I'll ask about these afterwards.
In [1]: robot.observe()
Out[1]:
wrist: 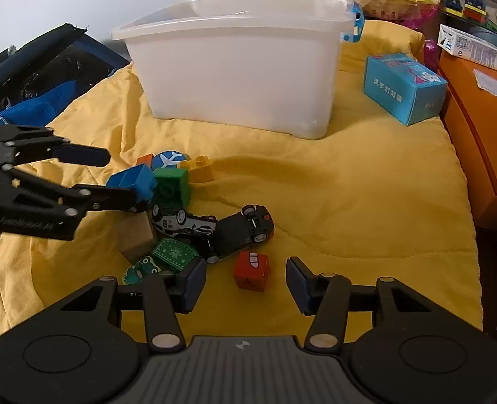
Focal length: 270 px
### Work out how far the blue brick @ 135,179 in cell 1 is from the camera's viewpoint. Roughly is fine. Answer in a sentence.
Seen from the camera, the blue brick @ 135,179 in cell 1 lies at a depth of 21 cm.

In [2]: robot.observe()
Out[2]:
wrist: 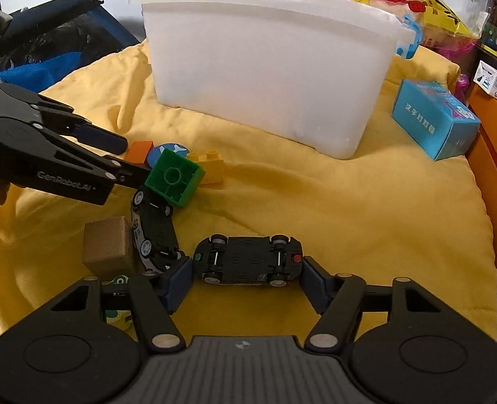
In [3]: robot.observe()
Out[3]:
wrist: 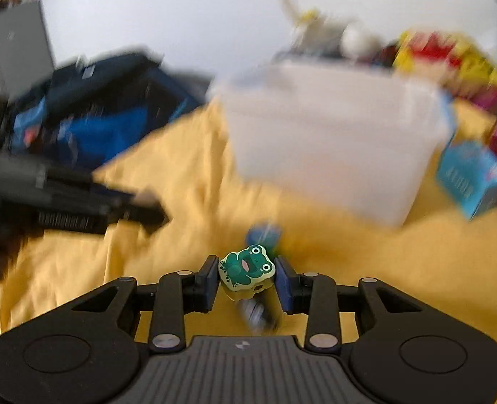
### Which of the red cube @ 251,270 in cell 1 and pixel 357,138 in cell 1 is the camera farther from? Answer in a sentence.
Seen from the camera, of the red cube @ 251,270 in cell 1 and pixel 357,138 in cell 1 the further one is pixel 357,138 in cell 1.

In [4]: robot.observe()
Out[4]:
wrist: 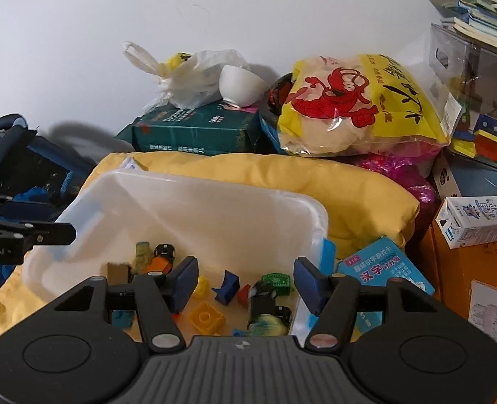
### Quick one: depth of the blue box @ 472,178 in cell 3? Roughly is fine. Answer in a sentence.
The blue box @ 472,178 in cell 3 sits 27 cm from the camera.

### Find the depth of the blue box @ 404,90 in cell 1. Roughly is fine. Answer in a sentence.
As far as I can tell, the blue box @ 404,90 in cell 1 is 28 cm from the camera.

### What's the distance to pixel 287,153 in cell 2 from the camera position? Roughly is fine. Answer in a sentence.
Relative to the camera, pixel 287,153 in cell 2 sits at a depth of 24 cm.

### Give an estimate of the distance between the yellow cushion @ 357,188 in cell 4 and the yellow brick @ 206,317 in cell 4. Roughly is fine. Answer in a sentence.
The yellow cushion @ 357,188 in cell 4 and the yellow brick @ 206,317 in cell 4 are 25 cm apart.

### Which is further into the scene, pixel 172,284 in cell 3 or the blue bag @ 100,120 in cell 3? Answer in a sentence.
Of pixel 172,284 in cell 3 and the blue bag @ 100,120 in cell 3, the one with the larger depth is the blue bag @ 100,120 in cell 3.

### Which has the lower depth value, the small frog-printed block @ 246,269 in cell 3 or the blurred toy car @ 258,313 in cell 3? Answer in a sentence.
Between the small frog-printed block @ 246,269 in cell 3 and the blurred toy car @ 258,313 in cell 3, the one closer to the camera is the small frog-printed block.

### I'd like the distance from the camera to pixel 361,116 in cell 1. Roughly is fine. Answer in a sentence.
In camera coordinates, pixel 361,116 in cell 1 has a depth of 32 cm.

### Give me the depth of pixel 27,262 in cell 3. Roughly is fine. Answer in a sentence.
The depth at pixel 27,262 in cell 3 is 29 cm.

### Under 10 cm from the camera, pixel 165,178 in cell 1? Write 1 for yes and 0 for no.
0

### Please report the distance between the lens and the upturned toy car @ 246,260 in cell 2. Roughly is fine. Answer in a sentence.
Relative to the camera, the upturned toy car @ 246,260 in cell 2 sits at a depth of 14 cm.

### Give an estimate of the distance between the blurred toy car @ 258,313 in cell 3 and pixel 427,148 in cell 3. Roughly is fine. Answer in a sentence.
The estimated distance from pixel 427,148 in cell 3 to the blurred toy car @ 258,313 in cell 3 is 21 cm.

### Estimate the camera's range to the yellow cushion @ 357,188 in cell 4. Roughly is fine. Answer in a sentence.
The yellow cushion @ 357,188 in cell 4 has a depth from the camera of 34 cm.

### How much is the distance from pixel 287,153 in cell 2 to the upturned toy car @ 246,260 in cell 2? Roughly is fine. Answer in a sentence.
In the real scene, pixel 287,153 in cell 2 and the upturned toy car @ 246,260 in cell 2 are separated by 13 cm, point to point.

